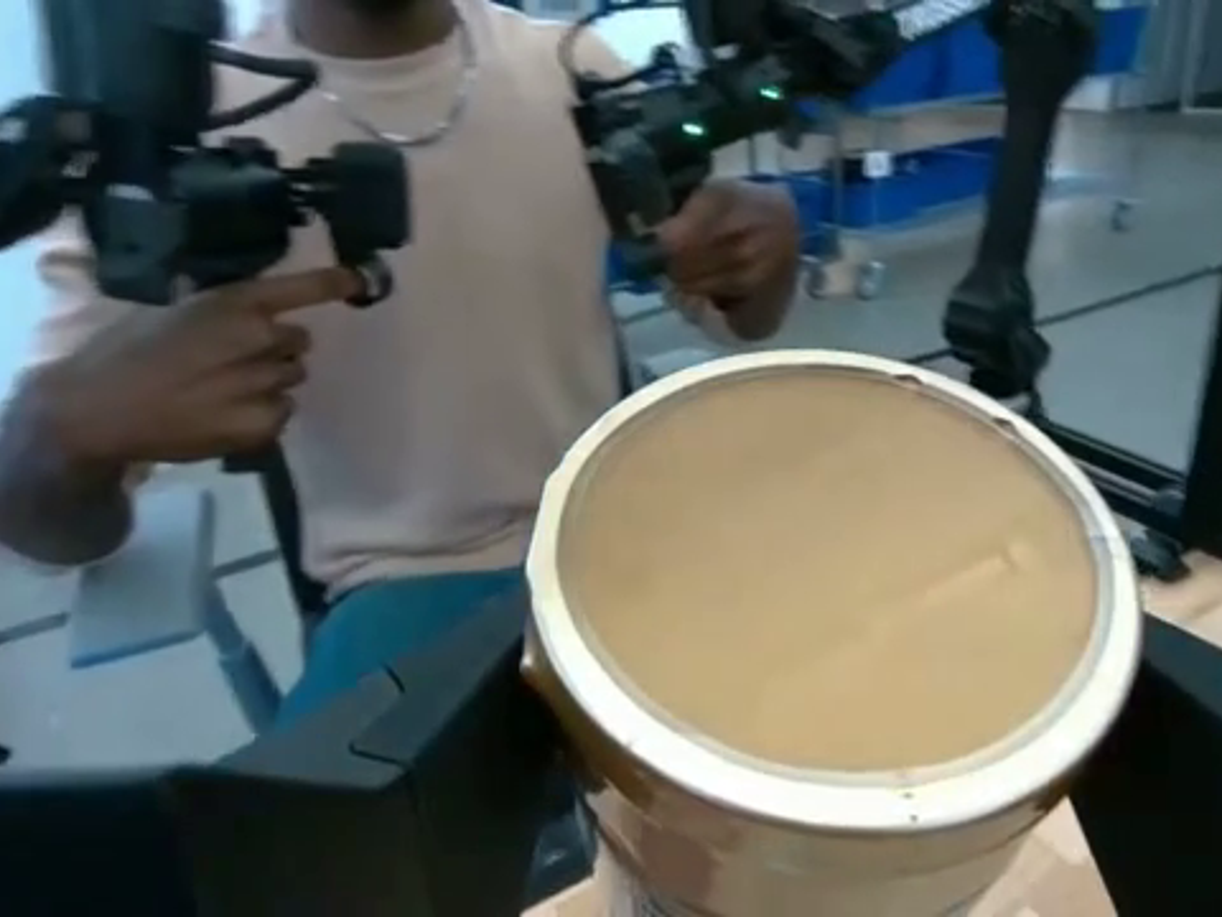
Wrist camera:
The person located at x=421, y=383 would end up on which side, left or right, if the picture were turned through 360°? Return JSON.
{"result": "left"}
Would `dist(the lid located at x=838, y=574) > dist(the person located at x=421, y=383)` evaluate to true, with dist measured from the camera? Return JSON.
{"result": "no"}
To guide a person at the camera from the person located at x=421, y=383 to the lid located at x=838, y=574, do I say go left or right? Return JSON.
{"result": "right"}
If both were the same real size, which would look bigger in the photo: the person located at x=421, y=383 or the lid located at x=838, y=574? Return JSON.
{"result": "the lid"}
